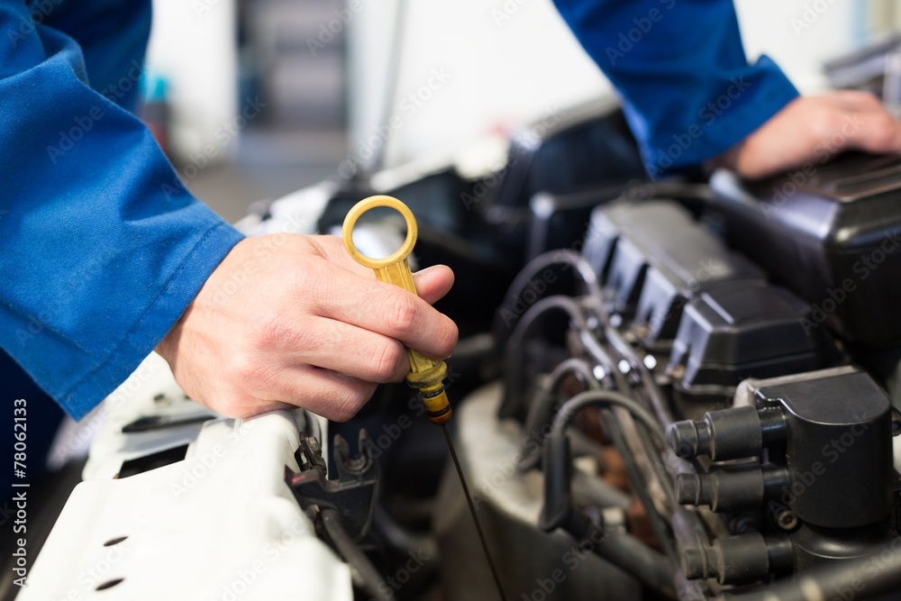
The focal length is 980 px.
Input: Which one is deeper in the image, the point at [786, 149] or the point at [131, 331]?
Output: the point at [786, 149]
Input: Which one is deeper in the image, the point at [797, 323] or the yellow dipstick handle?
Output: the point at [797, 323]
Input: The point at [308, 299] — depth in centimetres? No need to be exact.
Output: 36 cm
